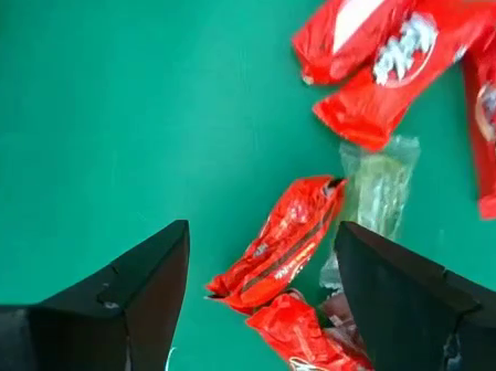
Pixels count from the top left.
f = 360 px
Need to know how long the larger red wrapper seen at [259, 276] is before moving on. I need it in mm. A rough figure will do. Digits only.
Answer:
80
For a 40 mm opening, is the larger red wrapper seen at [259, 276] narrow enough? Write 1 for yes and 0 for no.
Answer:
1
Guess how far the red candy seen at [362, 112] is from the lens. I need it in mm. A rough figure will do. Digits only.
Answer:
171
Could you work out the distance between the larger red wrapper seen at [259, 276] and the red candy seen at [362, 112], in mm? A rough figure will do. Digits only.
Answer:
93
